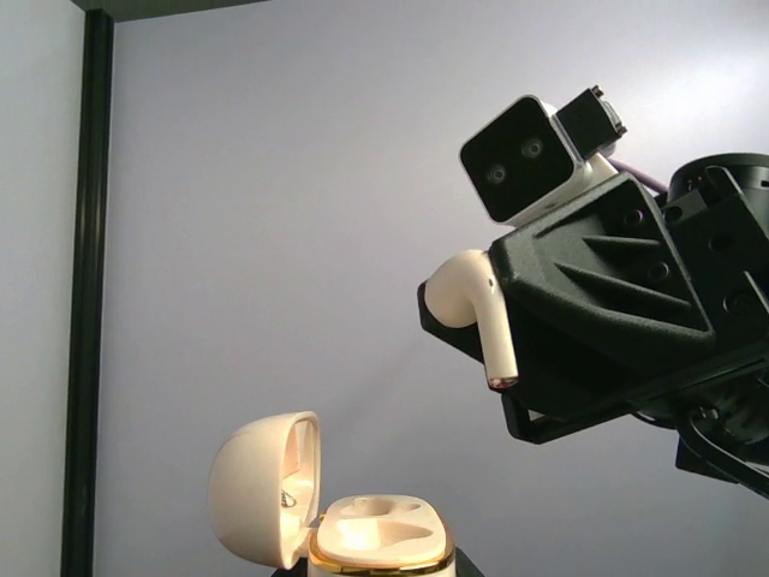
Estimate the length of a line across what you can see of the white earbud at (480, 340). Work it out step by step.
Real size ≈ 3.0 cm
Opposite edges: (448, 260), (500, 391)
Size in the image = √((500 - 448)² + (391 - 260)²) = 141 px
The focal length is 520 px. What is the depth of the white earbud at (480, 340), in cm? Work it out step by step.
Distance = focal length × real size / size in the image = 520 × 3.0 / 141 = 11.1 cm
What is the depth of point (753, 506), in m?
0.557
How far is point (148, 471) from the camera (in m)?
0.712
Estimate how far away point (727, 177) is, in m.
0.174
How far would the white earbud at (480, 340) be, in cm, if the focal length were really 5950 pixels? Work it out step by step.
Distance = focal length × real size / size in the image = 5950 × 3.0 / 141 = 126.6 cm
